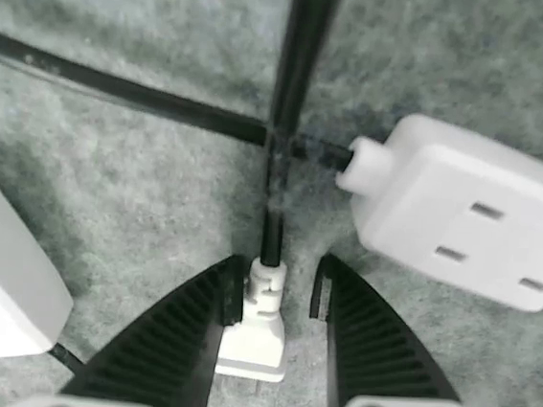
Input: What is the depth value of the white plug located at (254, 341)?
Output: 131 millimeters, roughly.
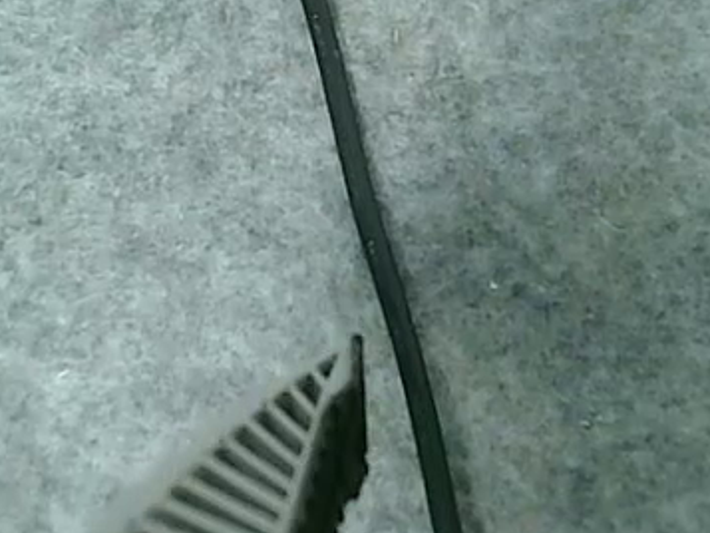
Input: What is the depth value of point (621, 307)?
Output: 179 millimeters, roughly.
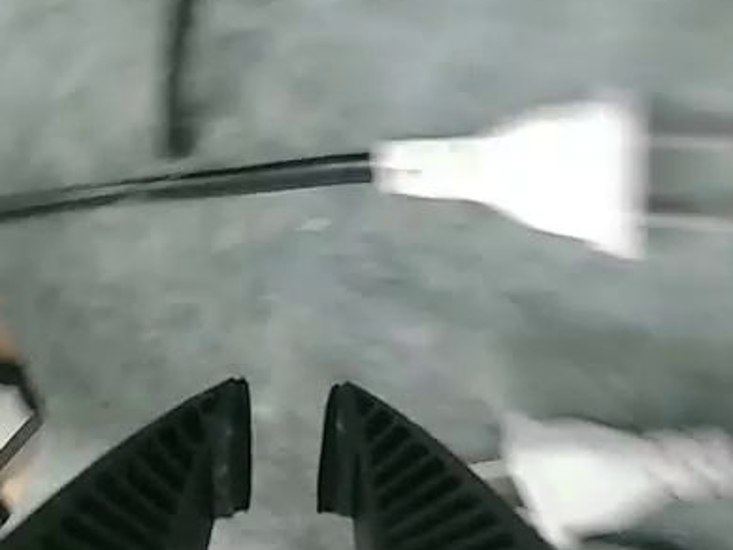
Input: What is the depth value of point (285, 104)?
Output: 152 millimeters, roughly.
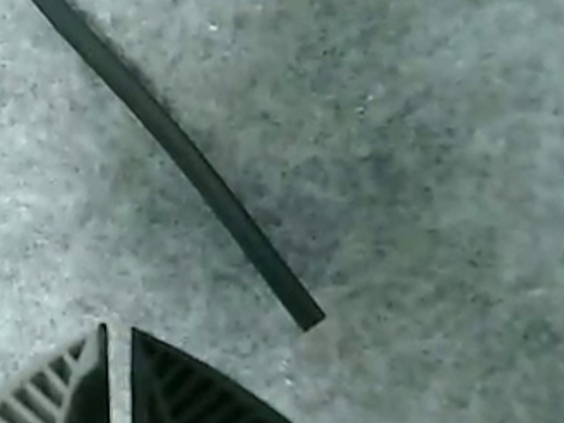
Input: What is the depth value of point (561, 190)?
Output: 132 millimeters, roughly.
